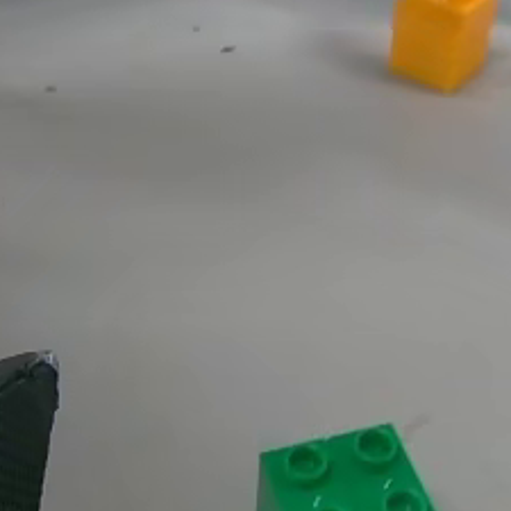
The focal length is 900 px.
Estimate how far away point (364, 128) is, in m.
0.33
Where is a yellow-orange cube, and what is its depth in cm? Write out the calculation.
Location: (441, 21)
Edge pixels: (393, 19), (489, 36)
Size in the image = sqrt((489 - 393)**2 + (36 - 19)**2) = 97 px
Real size ~ 4.0 cm
Distance = focal length * real size / size in the image = 900 * 4.0 / 97 = 37.1 cm
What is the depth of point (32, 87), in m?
0.34
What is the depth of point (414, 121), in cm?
33.9
